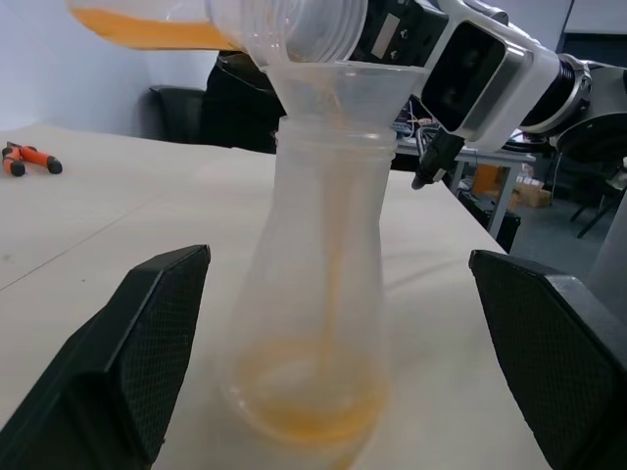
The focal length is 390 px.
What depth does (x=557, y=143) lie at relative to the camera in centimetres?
28.7

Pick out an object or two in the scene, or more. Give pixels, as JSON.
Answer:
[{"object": "small translucent plastic funnel", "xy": [338, 88]}, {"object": "frosted conical plastic bottle", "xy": [319, 293]}]

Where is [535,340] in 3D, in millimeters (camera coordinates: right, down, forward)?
(43, 20, 74)

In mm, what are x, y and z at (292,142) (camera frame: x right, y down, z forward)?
(-7, -30, 125)

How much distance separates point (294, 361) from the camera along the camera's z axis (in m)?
0.19

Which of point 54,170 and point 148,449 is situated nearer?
point 148,449

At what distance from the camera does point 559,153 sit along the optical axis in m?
0.30

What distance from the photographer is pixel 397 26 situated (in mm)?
172

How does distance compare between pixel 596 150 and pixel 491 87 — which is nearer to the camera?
pixel 491 87

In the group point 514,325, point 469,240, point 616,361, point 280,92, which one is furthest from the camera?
point 469,240

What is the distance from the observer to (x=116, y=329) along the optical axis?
0.199 ft

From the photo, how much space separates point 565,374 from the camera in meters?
0.07

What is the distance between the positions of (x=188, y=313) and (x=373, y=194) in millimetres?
85

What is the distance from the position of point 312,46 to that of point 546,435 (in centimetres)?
14.7

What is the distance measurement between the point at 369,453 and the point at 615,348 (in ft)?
0.45

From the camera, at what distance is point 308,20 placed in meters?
0.14

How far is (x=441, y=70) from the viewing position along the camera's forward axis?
0.18 m

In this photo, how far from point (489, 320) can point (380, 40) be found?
139 mm
